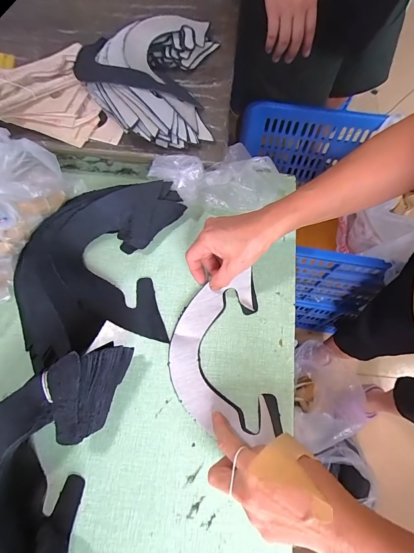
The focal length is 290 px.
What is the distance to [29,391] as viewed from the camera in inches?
11.51

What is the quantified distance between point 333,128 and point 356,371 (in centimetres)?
81.1

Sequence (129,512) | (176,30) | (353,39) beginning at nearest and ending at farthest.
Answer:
(129,512) → (176,30) → (353,39)

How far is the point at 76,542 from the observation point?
295 mm

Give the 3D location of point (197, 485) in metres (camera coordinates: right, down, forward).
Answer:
(-0.010, 0.224, 0.313)

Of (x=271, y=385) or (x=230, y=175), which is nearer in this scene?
(x=271, y=385)

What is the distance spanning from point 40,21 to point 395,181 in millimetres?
680

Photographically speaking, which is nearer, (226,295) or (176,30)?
(226,295)

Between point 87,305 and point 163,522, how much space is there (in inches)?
9.77

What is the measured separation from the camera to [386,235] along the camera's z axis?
0.622 meters

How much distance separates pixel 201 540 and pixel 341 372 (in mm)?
911

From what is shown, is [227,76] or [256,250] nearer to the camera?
[256,250]

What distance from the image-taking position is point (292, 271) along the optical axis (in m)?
0.405

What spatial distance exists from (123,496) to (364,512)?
230 mm

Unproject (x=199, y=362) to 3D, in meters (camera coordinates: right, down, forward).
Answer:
(-0.009, 0.105, 0.357)

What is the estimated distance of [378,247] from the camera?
2.014 feet

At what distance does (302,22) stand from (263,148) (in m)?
0.347

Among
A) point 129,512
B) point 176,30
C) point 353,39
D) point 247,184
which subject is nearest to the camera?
point 129,512

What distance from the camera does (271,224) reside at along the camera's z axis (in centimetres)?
32.4

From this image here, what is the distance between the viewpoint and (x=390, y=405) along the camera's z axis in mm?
859

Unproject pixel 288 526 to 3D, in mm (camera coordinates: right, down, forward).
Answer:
(67, 205, 240)

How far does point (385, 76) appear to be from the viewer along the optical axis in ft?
2.737

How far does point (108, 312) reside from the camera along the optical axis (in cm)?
37.3
